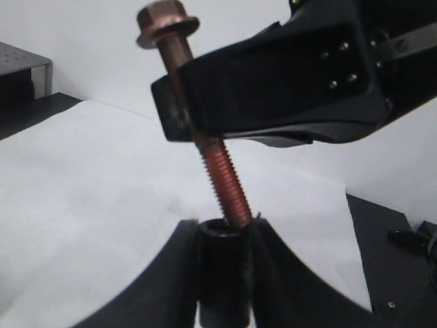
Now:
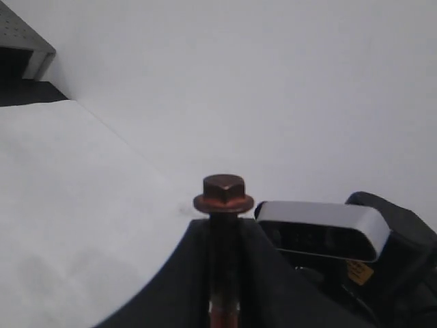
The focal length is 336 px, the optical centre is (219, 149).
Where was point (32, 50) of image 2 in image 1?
[29, 68]
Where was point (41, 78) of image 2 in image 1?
[51, 92]
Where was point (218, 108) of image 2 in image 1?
[222, 44]
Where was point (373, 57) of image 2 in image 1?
out of view
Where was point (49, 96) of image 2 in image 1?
[64, 105]
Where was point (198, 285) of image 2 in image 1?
on the gripper
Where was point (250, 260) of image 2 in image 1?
on the gripper
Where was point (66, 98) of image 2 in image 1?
[80, 100]
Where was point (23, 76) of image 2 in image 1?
[35, 97]
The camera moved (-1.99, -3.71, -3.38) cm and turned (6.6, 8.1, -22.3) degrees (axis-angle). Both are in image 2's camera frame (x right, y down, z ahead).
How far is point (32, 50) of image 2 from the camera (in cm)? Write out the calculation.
Same point in image 1: (29, 68)
Lens distortion: small
Corrected for the turn = (29, 68) rotated by (-6.6, -8.1, 22.3) degrees = (12, 24)
Shift in y = 24 - 50 = -26 px
Pixels from centre = 24 - 149 = -125 px
Depth = (focal length × move down - pixels from centre × move ahead) / shift = (336 × (-3.71) - (-125) × (-3.38)) / (-26) = (-1246.56 - 422.5) / (-26) = -1669.06 / (-26) = 64.2 cm
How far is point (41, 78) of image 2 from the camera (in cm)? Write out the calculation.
Same point in image 1: (51, 92)
Lens distortion: small
Corrected for the turn = (51, 92) rotated by (-6.6, -8.1, 22.3) degrees = (23, 56)
Shift in y = 56 - 78 = -22 px
Pixels from centre = 56 - 149 = -93 px
Depth = (focal length × move down - pixels from centre × move ahead) / shift = (336 × (-3.71) - (-93) × (-3.38)) / (-22) = (-1246.56 - 314.34) / (-22) = -1560.9 / (-22) = 71.0 cm
